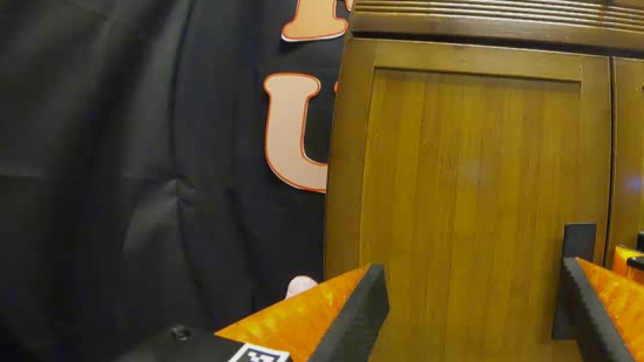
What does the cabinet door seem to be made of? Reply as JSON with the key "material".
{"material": "wood"}
Report the depth value at the spot at pixel (261, 244). (Unit: centimeters)
108.1 cm
How far away does the shoe cabinet near (547, 21) sit from the point where this was shot? (Unit: centimeters)
29.1 cm
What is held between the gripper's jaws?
Nothing is held between the jaws.
How much distance separates the camera from the spot at pixel (324, 66)? (Unit: centimeters)
90.8 cm
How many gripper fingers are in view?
Two gripper fingers are in view.
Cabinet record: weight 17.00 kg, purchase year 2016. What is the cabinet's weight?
17.00 kg
